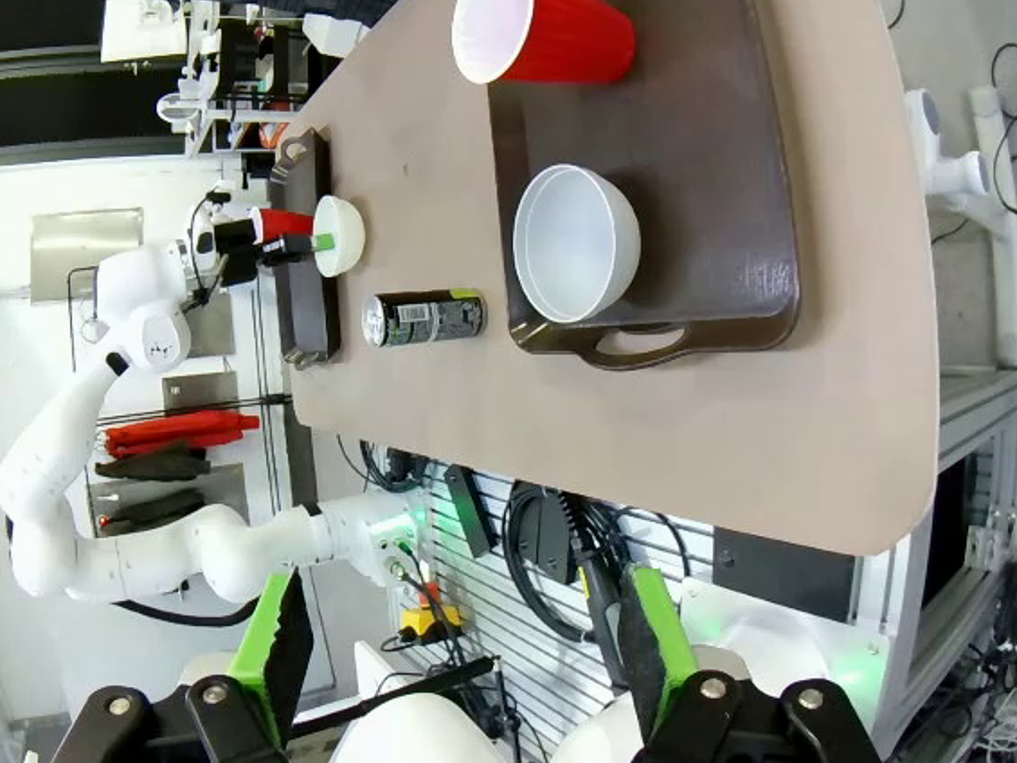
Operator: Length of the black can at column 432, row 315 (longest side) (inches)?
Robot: 4.8 inches
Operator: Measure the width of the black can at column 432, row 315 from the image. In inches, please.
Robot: 1.9 inches
